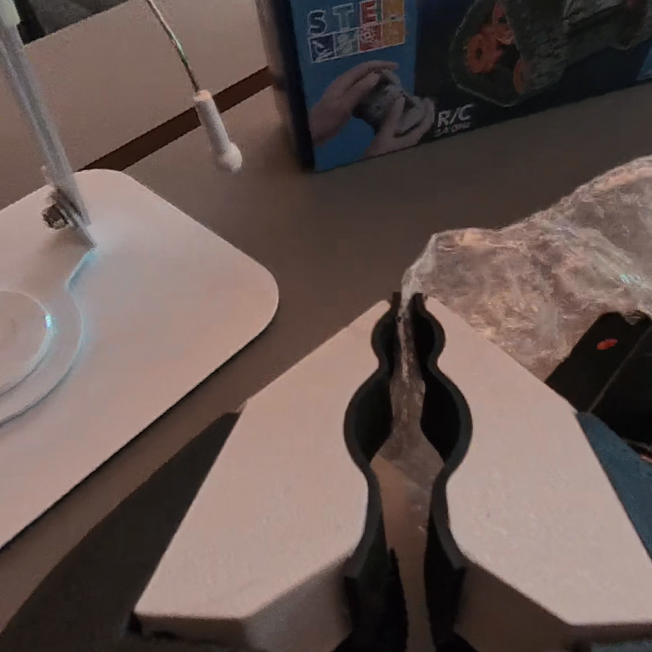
How much distance separates the camera from the bubble-wrap bag seen at (626, 242), in inches? Format: JSON
=> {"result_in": 5.5}
Find the distance between point (553, 622) and the camera. Give it in inches. Format: JSON
=> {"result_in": 2.3}
What depth does the camera see point (113, 552) at, in inches? Format: JSON
=> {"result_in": 2.9}
Looking at this photo, is point (216, 85) farther from the camera than point (426, 351)? Format: JSON
=> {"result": true}
point (295, 310) or point (146, 111) nearer to camera
Format: JSON
=> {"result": "point (295, 310)"}
What is the true 3D distance from point (426, 351) to the bubble-wrap bag seen at (626, 242), in inches? Format: JSON
=> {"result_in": 2.7}
If I'm looking through this camera, how far away is point (607, 179), in inches? Format: JSON
=> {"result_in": 6.2}
